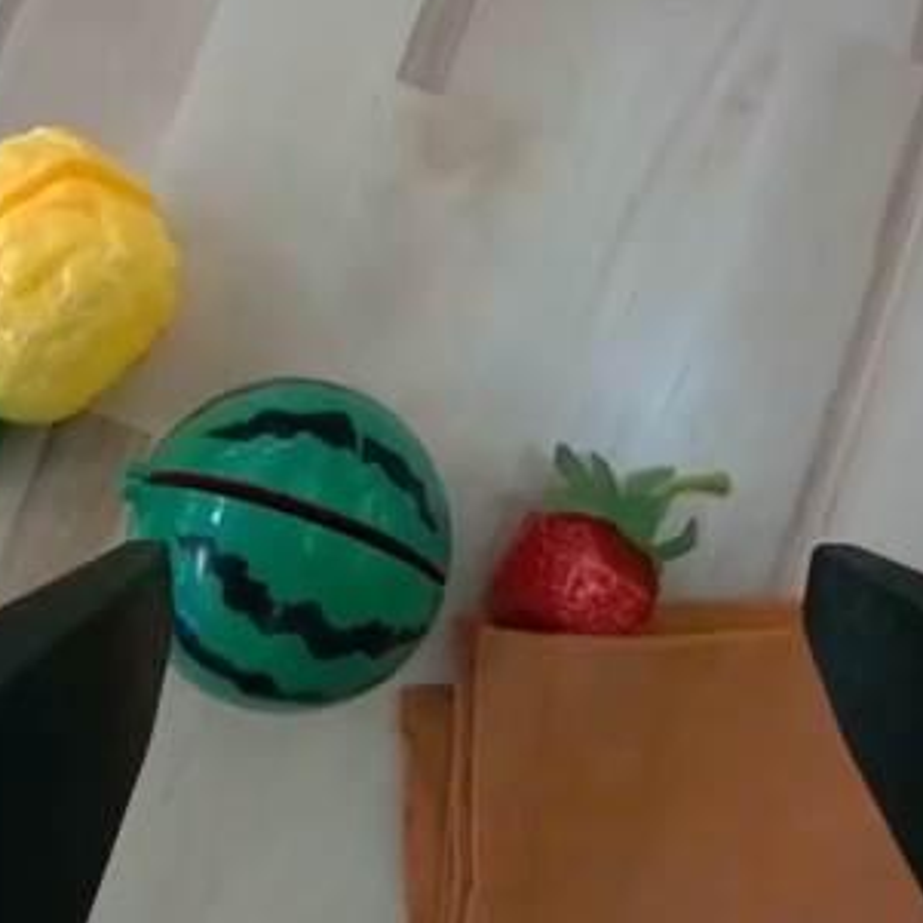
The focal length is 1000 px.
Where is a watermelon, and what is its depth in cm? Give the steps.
Pixel: (298, 541)
Edge pixels: (243, 388), (352, 698)
Size in the image = √((352 - 243)² + (698 - 388)²) = 329 px
Actual size ≈ 5.9 cm
Depth = focal length × actual size / size in the image = 1000 × 5.9 / 329 = 17.9 cm
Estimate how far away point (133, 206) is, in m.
0.199
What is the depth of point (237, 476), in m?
0.172
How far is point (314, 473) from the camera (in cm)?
17.1
